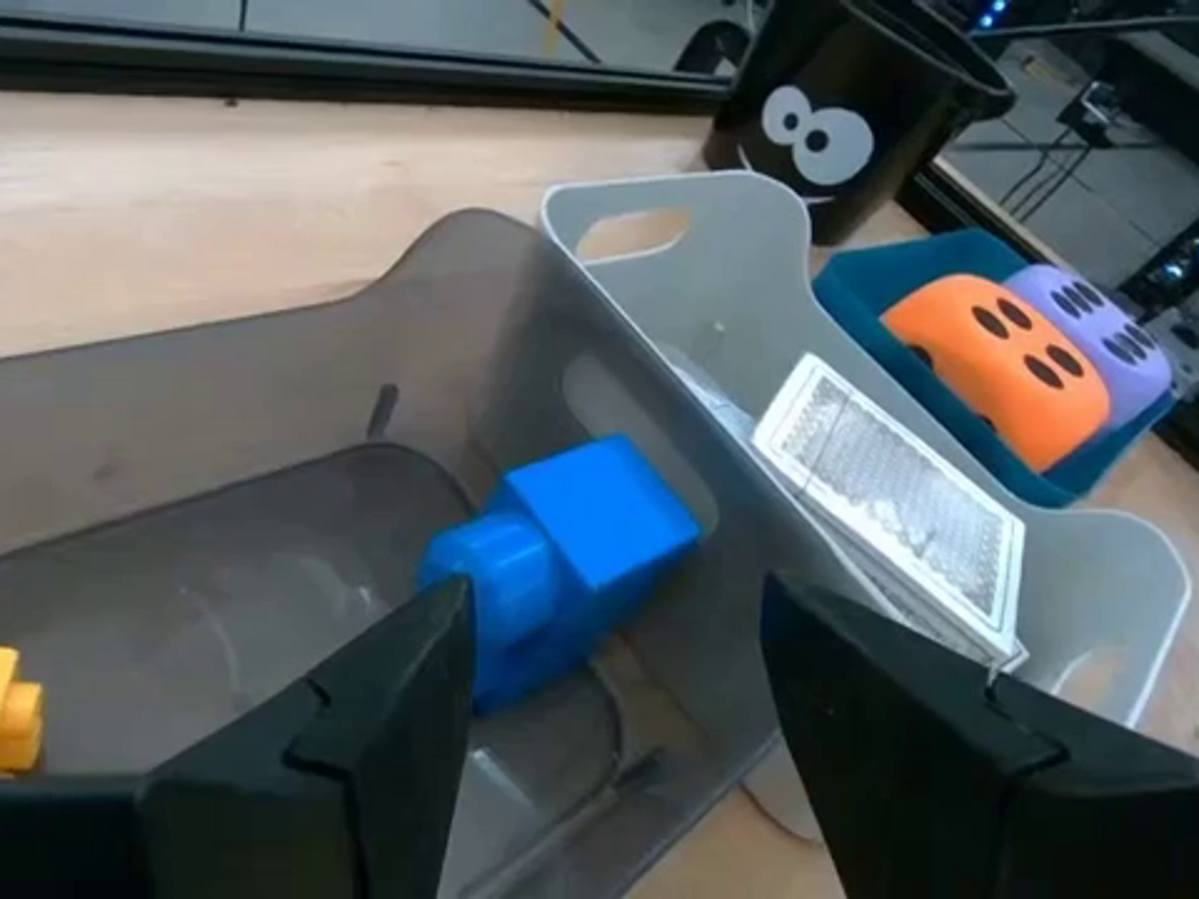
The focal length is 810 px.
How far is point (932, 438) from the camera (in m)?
0.286
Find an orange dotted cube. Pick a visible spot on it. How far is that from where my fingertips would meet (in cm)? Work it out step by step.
Where the fingertips would meet: pixel (613, 600), depth ≈ 11.0 cm
Orange dotted cube: pixel (1012, 365), depth ≈ 28.7 cm
Forward = object depth - fingertip depth = 28.7 - 11.0 = 17.7 cm
Right of the fingertips ≈ 15.9 cm
Down from the fingertips ≈ -5.2 cm
Distance = √(forward² + right² + down²) = √(17.7² + 15.9² + (-5.2)²) = 24.4 cm
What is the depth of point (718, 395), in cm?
32.9
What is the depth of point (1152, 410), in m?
0.361
